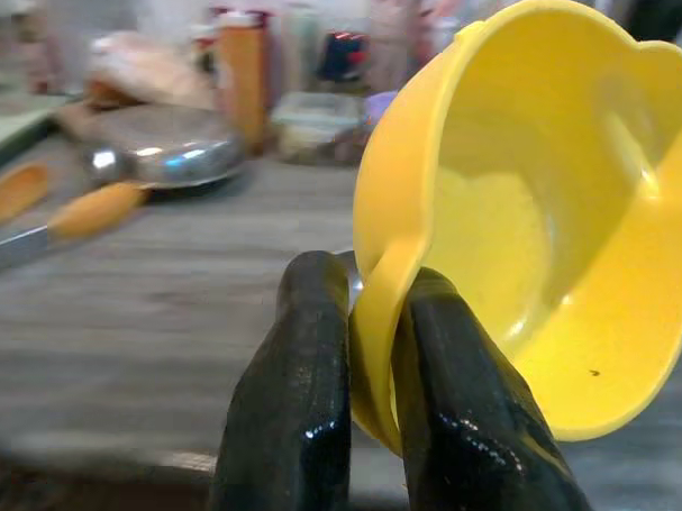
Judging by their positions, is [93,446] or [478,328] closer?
[478,328]

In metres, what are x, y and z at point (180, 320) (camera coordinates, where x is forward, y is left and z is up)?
(0.308, 0.108, -0.044)

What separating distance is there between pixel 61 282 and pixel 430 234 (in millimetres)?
336

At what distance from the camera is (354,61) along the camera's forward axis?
706 millimetres

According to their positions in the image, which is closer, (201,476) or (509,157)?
(509,157)

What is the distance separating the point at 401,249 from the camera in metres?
0.080

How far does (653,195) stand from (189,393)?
9.43 inches

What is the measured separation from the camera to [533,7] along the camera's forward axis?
0.320 feet

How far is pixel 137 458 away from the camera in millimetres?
224

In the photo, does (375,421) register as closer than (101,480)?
Yes

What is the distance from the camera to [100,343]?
28.4cm

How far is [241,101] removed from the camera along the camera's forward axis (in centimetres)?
55.4

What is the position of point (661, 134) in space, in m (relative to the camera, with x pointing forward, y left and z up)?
(0.155, -0.109, 0.041)

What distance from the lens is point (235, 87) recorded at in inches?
21.44

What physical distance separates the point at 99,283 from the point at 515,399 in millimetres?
339

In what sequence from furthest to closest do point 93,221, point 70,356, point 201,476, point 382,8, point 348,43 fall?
point 348,43 > point 382,8 > point 93,221 > point 70,356 > point 201,476

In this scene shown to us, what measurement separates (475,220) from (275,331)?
11.6 cm

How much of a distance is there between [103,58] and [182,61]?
0.329ft

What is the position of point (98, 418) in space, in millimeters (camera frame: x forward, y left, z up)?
(239, 127, -85)

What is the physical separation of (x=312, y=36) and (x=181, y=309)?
583 mm

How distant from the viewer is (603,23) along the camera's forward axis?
0.377ft

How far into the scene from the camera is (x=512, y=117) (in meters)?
0.158

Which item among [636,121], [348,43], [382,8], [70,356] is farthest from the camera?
[348,43]
